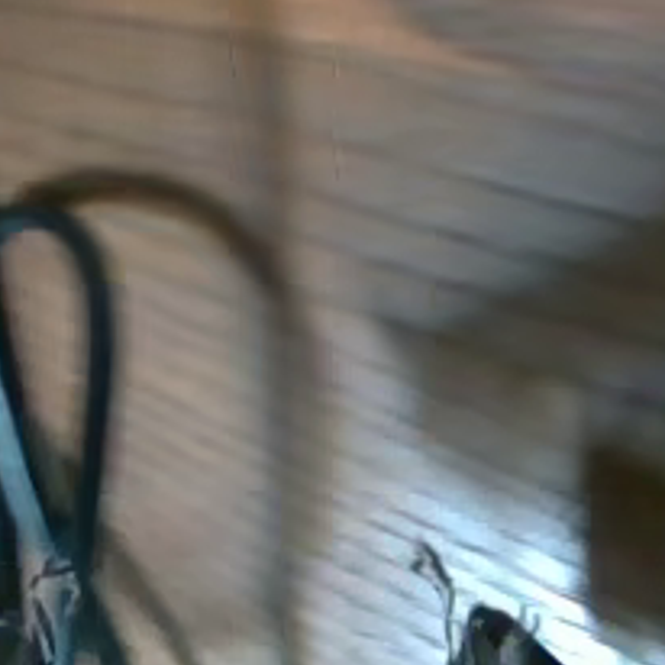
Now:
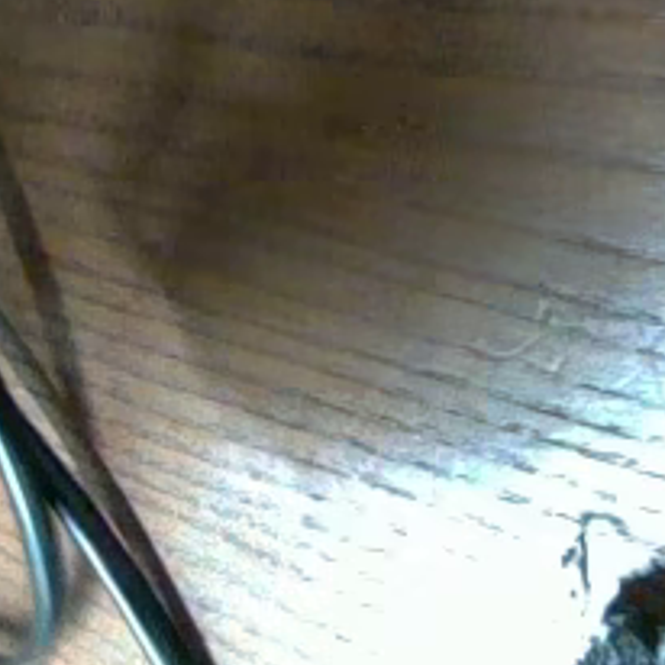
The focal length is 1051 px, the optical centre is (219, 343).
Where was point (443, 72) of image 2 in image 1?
[511, 301]
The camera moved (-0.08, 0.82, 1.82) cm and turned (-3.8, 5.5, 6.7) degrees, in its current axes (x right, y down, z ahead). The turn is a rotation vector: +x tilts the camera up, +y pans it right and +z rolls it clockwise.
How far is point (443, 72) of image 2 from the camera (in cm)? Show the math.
In image 1: (511, 301)
Lens distortion: small
With the camera's turn undone = (511, 301) rotated by (3.8, -5.5, -6.7) degrees = (396, 205)
Shift in y = 205 - 72 = 133 px
Pixels from centre = 205 - 343 = -138 px
Depth = (focal length · move down - pixels from centre · move ahead) / shift = (1051 · 0.82 - (-138) · 1.82) / 133 = (861.82 - (-251.16)) / 133 = 1112.98 / 133 = 8.4 cm
